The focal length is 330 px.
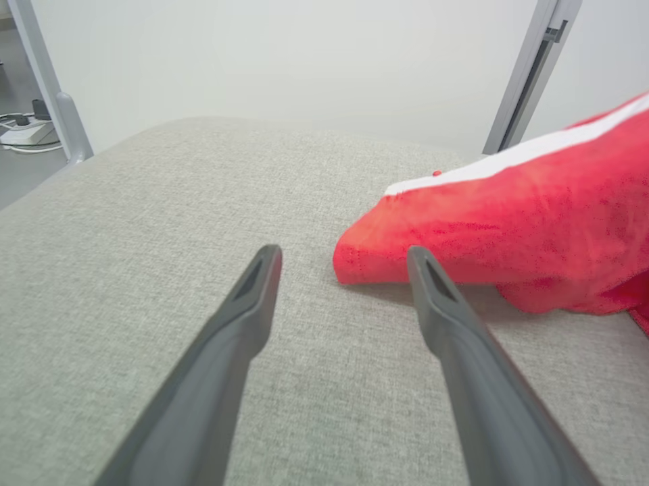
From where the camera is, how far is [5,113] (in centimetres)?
125.6

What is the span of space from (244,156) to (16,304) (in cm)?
20.7

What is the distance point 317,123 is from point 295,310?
59.7 centimetres

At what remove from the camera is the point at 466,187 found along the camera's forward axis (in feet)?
0.528

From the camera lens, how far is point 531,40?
521 mm

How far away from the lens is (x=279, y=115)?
2.367 ft

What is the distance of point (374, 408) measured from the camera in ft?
0.503

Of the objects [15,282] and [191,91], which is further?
[191,91]

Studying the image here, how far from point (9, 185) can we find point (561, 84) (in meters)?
1.350

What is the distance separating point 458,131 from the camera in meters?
0.648

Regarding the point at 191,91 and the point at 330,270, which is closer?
the point at 330,270

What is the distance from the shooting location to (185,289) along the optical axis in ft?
0.664

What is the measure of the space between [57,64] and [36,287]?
2.731ft

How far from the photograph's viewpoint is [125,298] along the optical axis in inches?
7.82

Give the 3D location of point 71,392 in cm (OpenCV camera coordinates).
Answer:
(-11.7, 6.9, 16.1)

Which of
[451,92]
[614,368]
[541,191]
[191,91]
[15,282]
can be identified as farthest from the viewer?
[191,91]

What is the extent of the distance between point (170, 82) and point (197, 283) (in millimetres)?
697

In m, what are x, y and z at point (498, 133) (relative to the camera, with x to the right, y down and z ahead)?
(0.350, -0.221, 0.631)

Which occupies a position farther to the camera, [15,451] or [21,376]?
[21,376]

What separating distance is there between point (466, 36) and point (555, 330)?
0.559 metres

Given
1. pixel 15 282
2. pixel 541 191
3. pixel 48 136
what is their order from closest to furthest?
1. pixel 541 191
2. pixel 15 282
3. pixel 48 136

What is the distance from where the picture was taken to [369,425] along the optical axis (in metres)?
0.148

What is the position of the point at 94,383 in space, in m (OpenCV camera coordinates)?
(-0.107, 0.066, 0.164)
